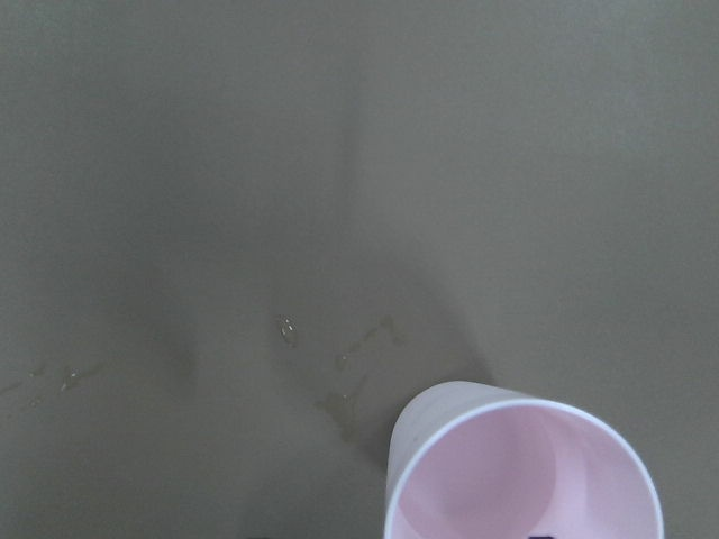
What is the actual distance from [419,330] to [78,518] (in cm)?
16.2

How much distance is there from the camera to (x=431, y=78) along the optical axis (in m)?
0.226

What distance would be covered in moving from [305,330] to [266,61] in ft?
0.381

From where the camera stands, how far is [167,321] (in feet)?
0.717

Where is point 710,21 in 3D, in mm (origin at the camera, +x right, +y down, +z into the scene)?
(158, -113, 233)

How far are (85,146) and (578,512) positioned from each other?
9.32 inches

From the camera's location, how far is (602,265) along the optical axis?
0.228 m

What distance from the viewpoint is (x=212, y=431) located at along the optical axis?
0.218 meters

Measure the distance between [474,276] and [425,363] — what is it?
0.140 ft

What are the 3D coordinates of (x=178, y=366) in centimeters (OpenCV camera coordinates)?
(-7.6, 3.9, 21.8)

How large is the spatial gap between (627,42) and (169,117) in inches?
7.98

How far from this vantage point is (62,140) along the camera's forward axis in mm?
218

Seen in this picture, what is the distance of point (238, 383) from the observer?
219 millimetres

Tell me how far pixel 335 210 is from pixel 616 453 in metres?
0.136

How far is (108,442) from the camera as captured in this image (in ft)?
0.710

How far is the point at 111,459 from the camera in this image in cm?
21.6

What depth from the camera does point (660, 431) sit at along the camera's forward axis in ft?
0.745

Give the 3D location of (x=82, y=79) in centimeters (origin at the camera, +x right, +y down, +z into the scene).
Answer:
(-11.7, -8.2, 21.9)
